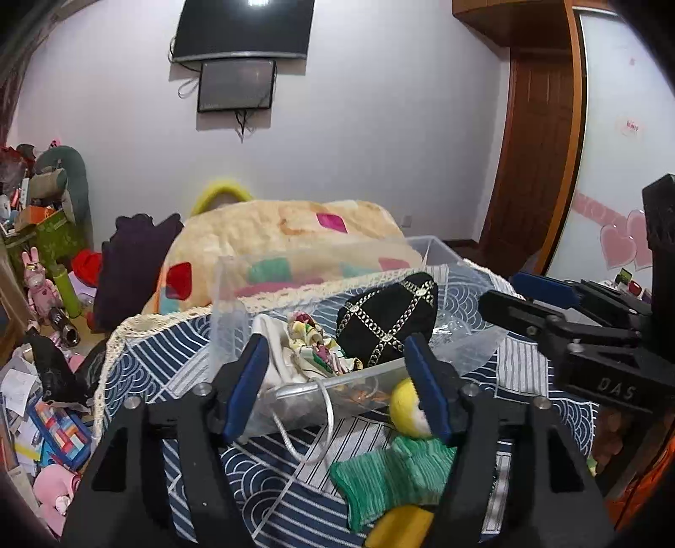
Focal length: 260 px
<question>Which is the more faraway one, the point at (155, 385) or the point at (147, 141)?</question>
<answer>The point at (147, 141).</answer>
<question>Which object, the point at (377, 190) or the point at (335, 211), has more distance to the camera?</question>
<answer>The point at (377, 190).</answer>
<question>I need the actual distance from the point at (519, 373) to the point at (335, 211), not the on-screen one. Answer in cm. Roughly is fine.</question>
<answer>71cm.</answer>
